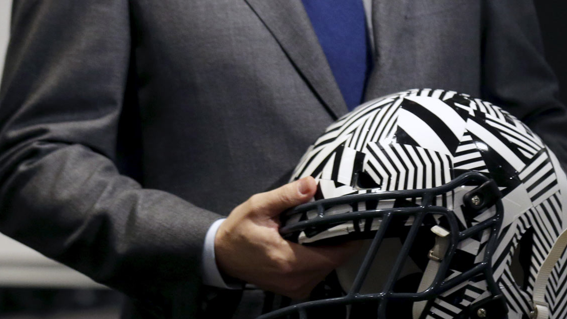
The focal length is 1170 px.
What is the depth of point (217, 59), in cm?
116.0
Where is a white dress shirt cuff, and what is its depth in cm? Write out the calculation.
Position in the image: (211, 262)
Opposite edges: (210, 225), (216, 286)
Size in pixels = √((216 − 210)² + (286 − 225)²) = 61 px
Physical size ≈ 5.7 cm
Depth = focal length × physical size / size in pixels = 1170 × 5.7 / 61 = 109.3 cm
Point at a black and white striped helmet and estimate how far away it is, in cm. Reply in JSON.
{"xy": [427, 260], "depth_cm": 107.9}
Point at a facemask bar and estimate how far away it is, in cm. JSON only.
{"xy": [390, 282], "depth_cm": 101.7}
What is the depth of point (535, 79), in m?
1.330
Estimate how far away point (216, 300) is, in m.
1.121
